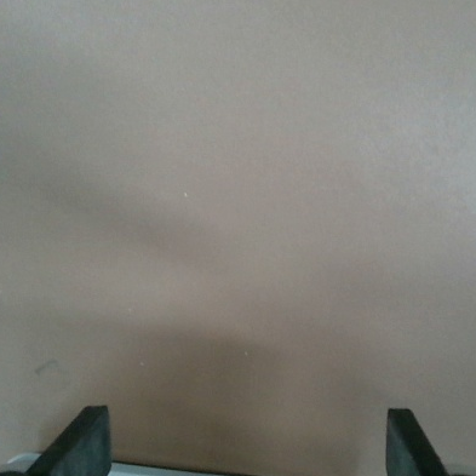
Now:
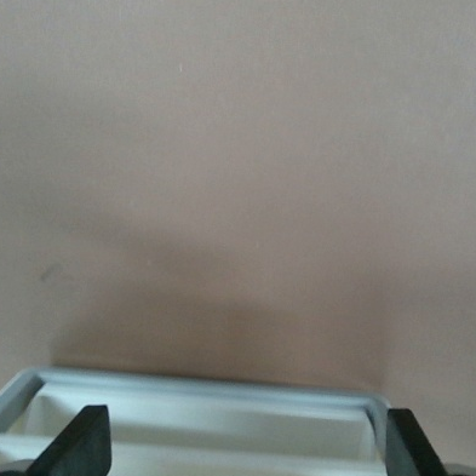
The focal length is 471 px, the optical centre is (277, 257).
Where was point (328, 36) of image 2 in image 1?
[322, 180]
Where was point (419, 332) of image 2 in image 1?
hidden
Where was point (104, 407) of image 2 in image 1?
on the gripper
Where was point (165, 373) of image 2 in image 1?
[148, 463]
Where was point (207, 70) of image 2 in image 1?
[209, 200]
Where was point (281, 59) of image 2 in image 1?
[277, 196]
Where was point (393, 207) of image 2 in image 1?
[370, 329]
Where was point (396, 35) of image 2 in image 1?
[383, 183]
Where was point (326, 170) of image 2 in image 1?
[312, 293]
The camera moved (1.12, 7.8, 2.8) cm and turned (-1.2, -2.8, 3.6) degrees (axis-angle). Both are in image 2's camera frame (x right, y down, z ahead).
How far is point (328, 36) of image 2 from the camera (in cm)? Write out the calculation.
Same point in image 1: (322, 180)
Lens distortion: small
Corrected for the turn = (322, 180) rotated by (1.2, 2.8, -3.6) degrees = (340, 166)
Disparity in y = 166 - 36 = 130 px
Pixels from centre = 166 - 257 = -91 px
Depth = (focal length * move down - pixels from centre * move ahead) / disparity = (471 * 7.8 - (-91) * 2.8) / 130 = (3673.8 - (-254.8)) / 130 = 3928.6 / 130 = 30.2 cm
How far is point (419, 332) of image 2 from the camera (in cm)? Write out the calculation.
Same point in image 1: hidden, so can't triangulate
Depth ~ 36.2 cm
